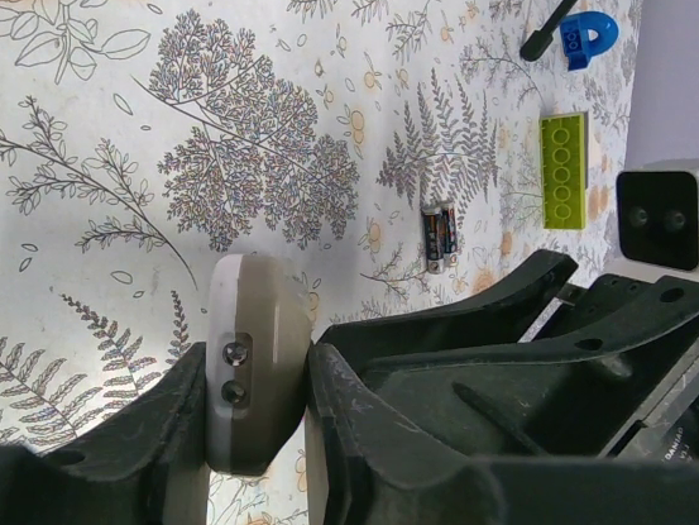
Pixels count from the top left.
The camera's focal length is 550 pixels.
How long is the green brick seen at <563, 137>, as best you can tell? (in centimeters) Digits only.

9.5

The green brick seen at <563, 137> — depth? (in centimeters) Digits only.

45.0

